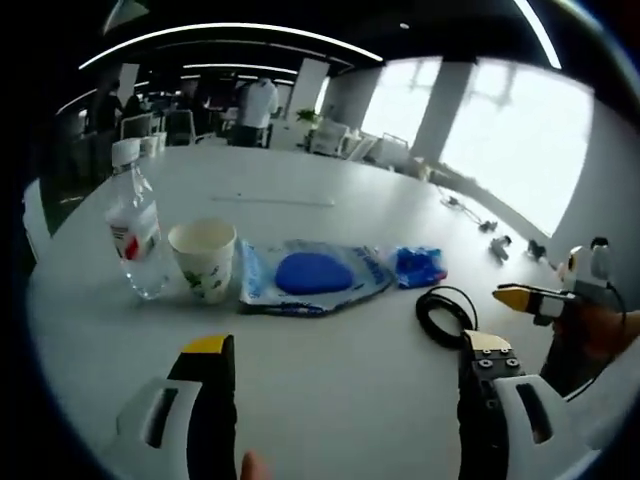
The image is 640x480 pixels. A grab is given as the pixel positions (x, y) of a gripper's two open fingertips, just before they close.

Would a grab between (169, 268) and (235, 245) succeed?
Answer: Yes

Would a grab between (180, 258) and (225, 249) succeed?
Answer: No

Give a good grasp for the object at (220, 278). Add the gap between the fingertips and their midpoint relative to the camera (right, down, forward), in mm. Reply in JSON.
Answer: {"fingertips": [[166, 260], [240, 248]], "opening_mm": 90, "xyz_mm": [-148, 8, 195]}

